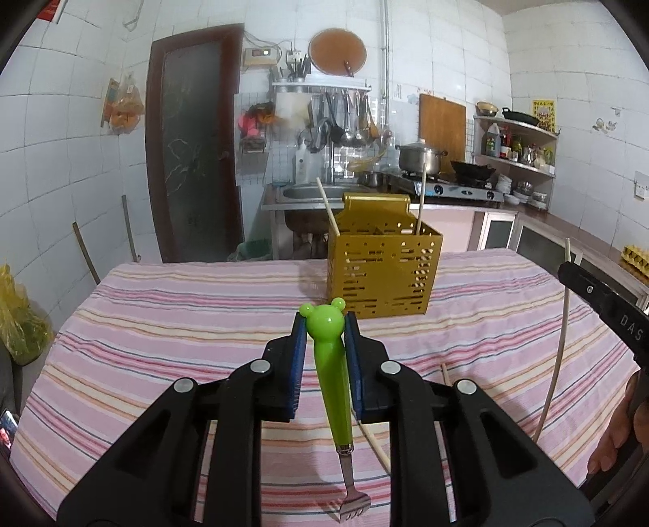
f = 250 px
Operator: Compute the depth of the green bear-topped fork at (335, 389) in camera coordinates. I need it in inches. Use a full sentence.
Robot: The camera is separated from the green bear-topped fork at (335, 389) by 4.4 inches.
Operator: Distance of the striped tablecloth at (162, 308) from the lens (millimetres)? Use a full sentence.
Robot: The camera sees the striped tablecloth at (162, 308) at a depth of 339 millimetres.
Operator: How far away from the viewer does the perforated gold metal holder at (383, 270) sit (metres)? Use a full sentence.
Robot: In this image, the depth of the perforated gold metal holder at (383, 270) is roughly 0.330 metres.
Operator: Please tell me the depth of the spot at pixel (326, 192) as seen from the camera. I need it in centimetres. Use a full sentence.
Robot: The spot at pixel (326, 192) has a depth from the camera of 125.5 centimetres.
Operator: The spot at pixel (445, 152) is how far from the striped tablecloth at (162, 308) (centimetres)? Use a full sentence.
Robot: The striped tablecloth at (162, 308) and the spot at pixel (445, 152) are 138.1 centimetres apart.
